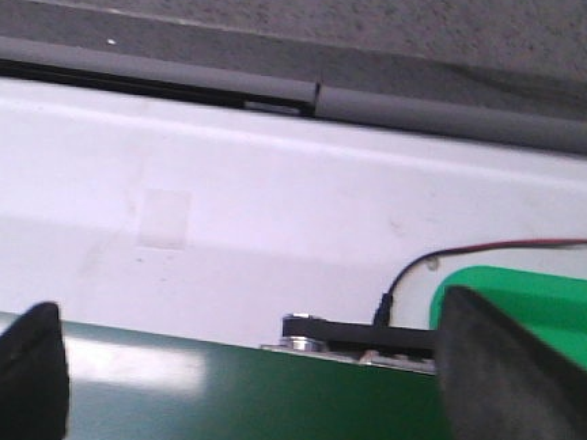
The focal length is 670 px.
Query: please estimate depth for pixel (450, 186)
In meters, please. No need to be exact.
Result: roughly 0.45m
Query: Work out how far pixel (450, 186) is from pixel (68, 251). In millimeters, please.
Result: roughly 248mm
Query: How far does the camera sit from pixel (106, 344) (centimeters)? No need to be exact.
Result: roughly 32cm
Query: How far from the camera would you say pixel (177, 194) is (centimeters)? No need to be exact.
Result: roughly 43cm
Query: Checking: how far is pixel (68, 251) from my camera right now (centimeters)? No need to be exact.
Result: roughly 40cm
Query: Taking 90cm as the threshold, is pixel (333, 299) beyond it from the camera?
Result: no
